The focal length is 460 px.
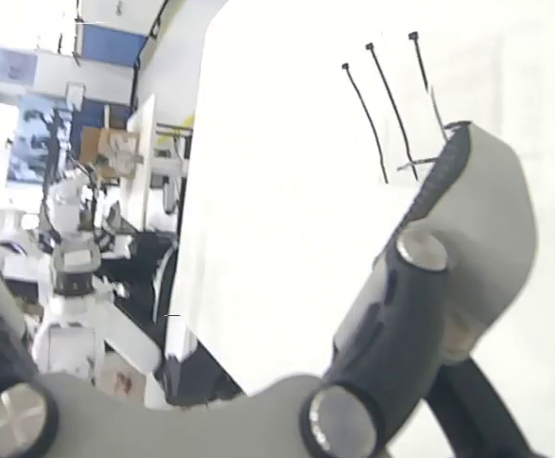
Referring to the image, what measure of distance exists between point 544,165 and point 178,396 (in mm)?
1948

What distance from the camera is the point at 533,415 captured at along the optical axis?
25.7 centimetres

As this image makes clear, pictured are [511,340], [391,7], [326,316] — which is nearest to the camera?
[511,340]

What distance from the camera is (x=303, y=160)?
1.516ft

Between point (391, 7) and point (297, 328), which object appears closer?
point (391, 7)

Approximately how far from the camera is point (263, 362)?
1.680 ft

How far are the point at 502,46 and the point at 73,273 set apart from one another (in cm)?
59.3

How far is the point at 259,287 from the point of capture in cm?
53.5

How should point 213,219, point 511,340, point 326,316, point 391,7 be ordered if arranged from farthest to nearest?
1. point 213,219
2. point 326,316
3. point 391,7
4. point 511,340

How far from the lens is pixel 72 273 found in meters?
0.623

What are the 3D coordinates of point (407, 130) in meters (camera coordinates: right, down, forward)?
(0.095, -0.078, 0.332)

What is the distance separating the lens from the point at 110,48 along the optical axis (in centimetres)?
482.3

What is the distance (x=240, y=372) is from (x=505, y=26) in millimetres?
454

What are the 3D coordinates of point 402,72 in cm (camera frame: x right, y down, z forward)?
(9.7, -12.5, 33.7)

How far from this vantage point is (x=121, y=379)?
9.437ft

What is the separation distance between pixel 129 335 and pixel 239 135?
64.73 inches

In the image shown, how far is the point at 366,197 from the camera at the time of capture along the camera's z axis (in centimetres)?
37.1

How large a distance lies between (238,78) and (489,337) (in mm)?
489

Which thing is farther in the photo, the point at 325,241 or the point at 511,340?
the point at 325,241

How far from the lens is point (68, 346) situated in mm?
644

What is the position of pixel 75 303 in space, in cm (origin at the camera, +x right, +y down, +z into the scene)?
(-30.4, 10.9, 63.5)

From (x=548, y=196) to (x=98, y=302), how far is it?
1.993 ft

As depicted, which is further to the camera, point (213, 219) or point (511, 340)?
point (213, 219)
